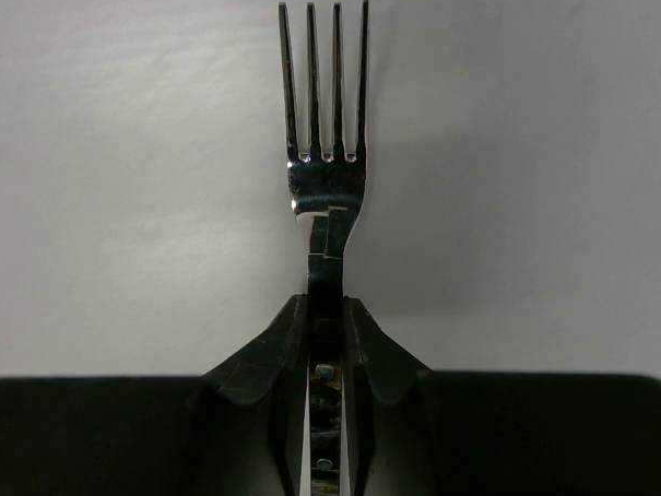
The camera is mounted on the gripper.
Estimate the true distance between the bench at pixel (526, 149) and the fork at pixel (327, 170). -> 2.4 inches.
Camera-to-bench at pixel (526, 149) range? -> 5.2 inches.
If I drew a straight line from the surface at (565, 314) to the surface at (386, 356), how long would it be? -> 3.9 inches.
In this picture, how far from the camera is the surface at (606, 322)? -> 6.2 inches.
Say the depth of the fork at pixel (327, 170). -> 5.0 inches.
